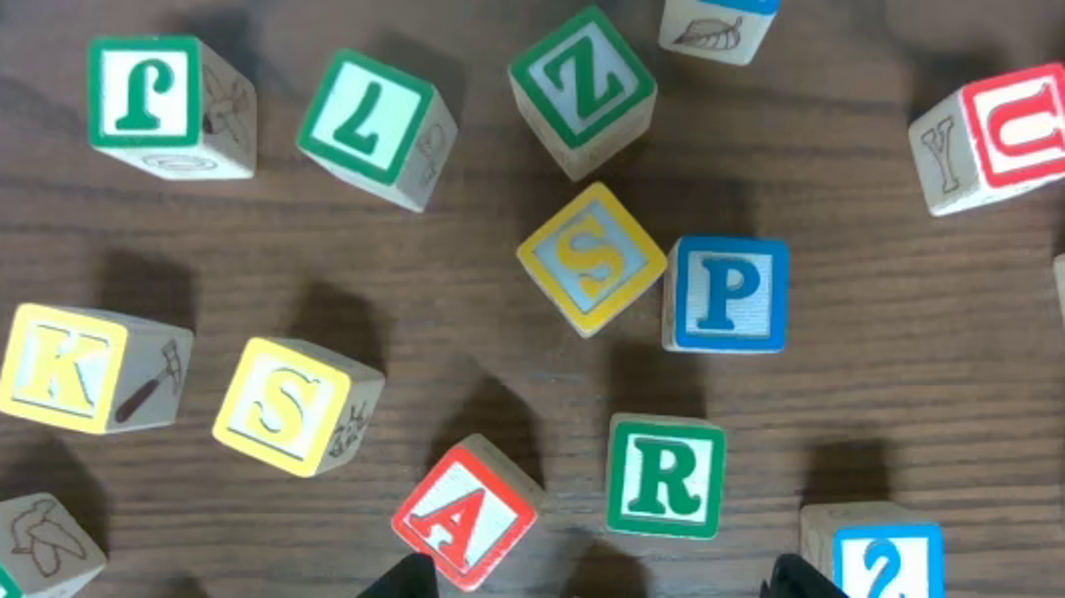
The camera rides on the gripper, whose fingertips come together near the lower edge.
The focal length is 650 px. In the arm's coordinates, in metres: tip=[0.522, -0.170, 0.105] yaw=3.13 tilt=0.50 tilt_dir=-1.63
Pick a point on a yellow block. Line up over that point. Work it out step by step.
Yellow block: at (594, 259)
Where the gripper would land: (582, 484)
Offset right in the picture: about 0.002 m
Offset up in the picture: about 0.064 m
Picture right, in the arm's axes = (cos(yaw), sin(yaw)) = (cos(3.13), sin(3.13)) = (-1.000, 0.012)
Picture up, in the arm's axes = (-sin(yaw), cos(yaw)) = (-0.012, -1.000)
Move = offset right * picture right + offset up * picture up = 0.002 * (-1.000, 0.012) + 0.064 * (-0.012, -1.000) = (-0.003, -0.064) m
Target = tip + move = (0.522, -0.170) + (-0.003, -0.064) = (0.519, -0.234) m
Distance to move = sqrt((-0.003)^2 + (-0.064)^2) = 0.064 m
Lined up to begin with (within 0.02 m)? 0.064 >= 0.02, so no
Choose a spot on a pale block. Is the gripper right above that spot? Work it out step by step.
Pale block: at (171, 97)
Where the gripper would land: (582, 484)
Offset right in the picture: about -0.112 m
Offset up in the picture: about 0.106 m
Picture right, in the arm's axes = (cos(yaw), sin(yaw)) = (cos(3.13), sin(3.13)) = (-1.000, 0.012)
Picture up, in the arm's axes = (-sin(yaw), cos(yaw)) = (-0.012, -1.000)
Move = offset right * picture right + offset up * picture up = -0.112 * (-1.000, 0.012) + 0.106 * (-0.012, -1.000) = (0.111, -0.107) m
Target = tip + move = (0.522, -0.170) + (0.111, -0.107) = (0.633, -0.277) m
Distance to move = sqrt(0.111^2 + (-0.107)^2) = 0.154 m
Lined up (within 0.02 m)? 0.154 >= 0.02, so no
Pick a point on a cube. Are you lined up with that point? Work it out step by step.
Cube: at (95, 362)
Where the gripper would land: (582, 484)
Offset right in the picture: about -0.130 m
Offset up in the picture: about 0.034 m
Picture right, in the arm's axes = (cos(yaw), sin(yaw)) = (cos(3.13), sin(3.13)) = (-1.000, 0.012)
Picture up, in the arm's axes = (-sin(yaw), cos(yaw)) = (-0.012, -1.000)
Move = offset right * picture right + offset up * picture up = -0.130 * (-1.000, 0.012) + 0.034 * (-0.012, -1.000) = (0.130, -0.036) m
Target = tip + move = (0.522, -0.170) + (0.130, -0.036) = (0.652, -0.206) m
Distance to move = sqrt(0.130^2 + (-0.036)^2) = 0.135 m
Lined up (within 0.02 m)? 0.135 >= 0.02, so no
